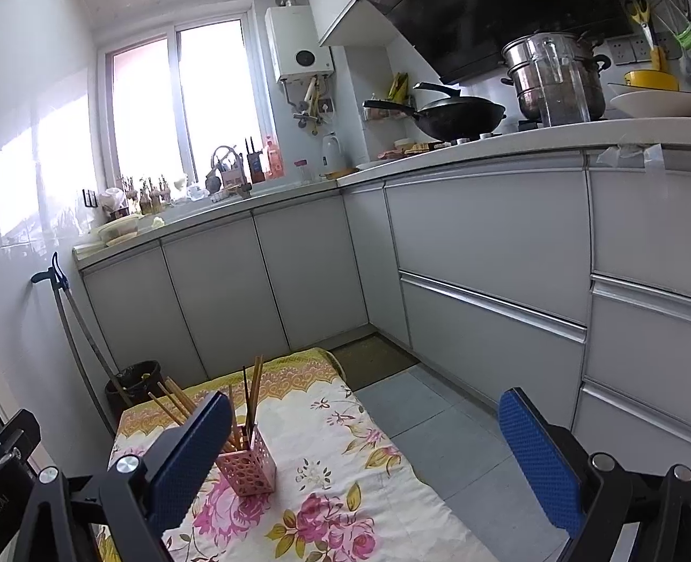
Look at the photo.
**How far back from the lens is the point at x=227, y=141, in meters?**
1.826

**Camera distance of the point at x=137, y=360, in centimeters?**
120.7

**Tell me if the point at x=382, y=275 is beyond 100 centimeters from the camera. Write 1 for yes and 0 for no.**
1

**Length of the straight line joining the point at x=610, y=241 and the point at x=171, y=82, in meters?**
2.313

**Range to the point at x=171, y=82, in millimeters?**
1623

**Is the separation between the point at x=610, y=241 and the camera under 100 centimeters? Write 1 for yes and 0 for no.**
1

